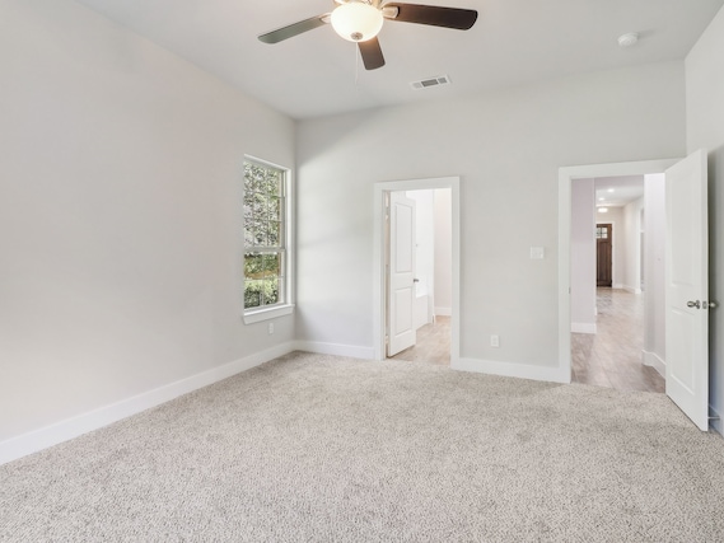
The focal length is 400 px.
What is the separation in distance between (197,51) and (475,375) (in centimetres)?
391

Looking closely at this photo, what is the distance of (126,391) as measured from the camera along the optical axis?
3111mm

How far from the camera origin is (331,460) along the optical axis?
2369 millimetres

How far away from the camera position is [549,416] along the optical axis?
2.96 metres

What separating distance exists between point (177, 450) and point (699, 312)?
3582 mm

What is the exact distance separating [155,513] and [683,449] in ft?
9.96

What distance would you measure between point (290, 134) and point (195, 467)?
154 inches

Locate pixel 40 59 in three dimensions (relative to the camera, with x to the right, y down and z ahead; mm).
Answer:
(-2044, -1351, 2601)

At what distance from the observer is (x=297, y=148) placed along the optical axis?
16.6 feet

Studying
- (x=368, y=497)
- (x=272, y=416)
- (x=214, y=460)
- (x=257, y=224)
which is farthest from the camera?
(x=257, y=224)

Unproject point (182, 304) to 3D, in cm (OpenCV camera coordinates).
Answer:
(-159, 30, 359)

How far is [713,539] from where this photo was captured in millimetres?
1634

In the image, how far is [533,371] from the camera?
153 inches

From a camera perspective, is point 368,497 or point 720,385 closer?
point 368,497

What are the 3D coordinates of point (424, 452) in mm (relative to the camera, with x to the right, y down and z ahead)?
(391, 1127, 2457)

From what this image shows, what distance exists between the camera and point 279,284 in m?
5.03

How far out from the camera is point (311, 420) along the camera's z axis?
297 cm

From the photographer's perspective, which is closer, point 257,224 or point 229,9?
point 229,9

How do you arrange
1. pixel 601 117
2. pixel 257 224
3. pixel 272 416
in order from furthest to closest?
pixel 257 224, pixel 601 117, pixel 272 416

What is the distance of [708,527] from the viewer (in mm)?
1713

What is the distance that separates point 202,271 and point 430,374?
96.9 inches

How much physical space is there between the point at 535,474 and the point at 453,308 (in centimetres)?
218

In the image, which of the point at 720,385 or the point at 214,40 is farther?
the point at 214,40
